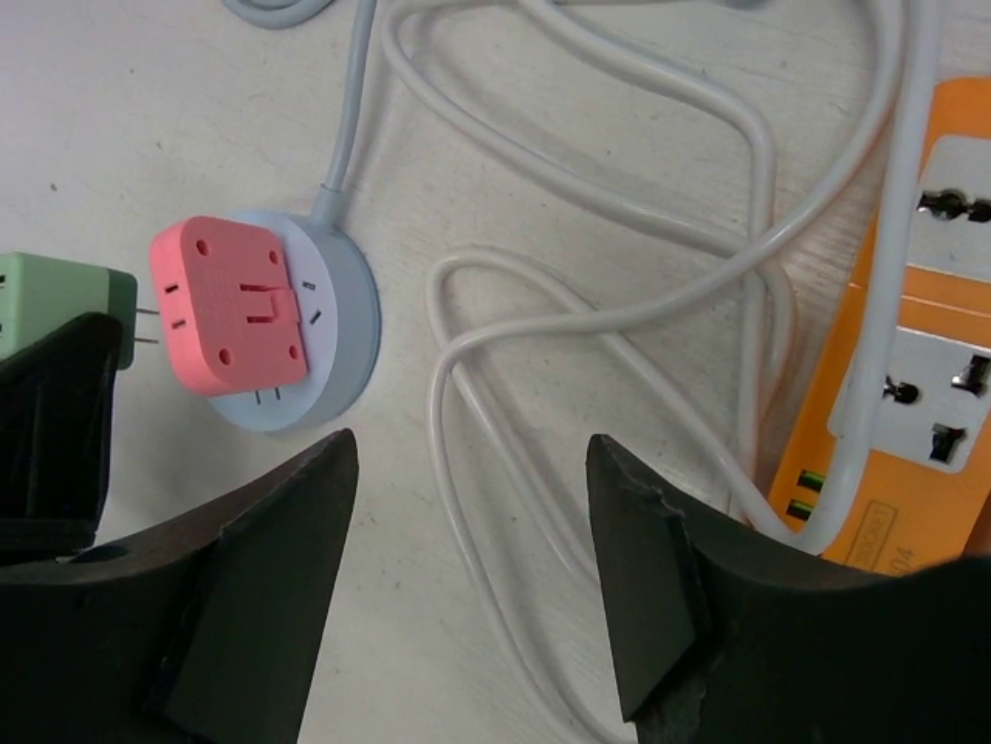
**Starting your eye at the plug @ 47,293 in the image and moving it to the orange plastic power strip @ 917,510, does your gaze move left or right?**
right

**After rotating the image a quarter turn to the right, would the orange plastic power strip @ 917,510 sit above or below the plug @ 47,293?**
below

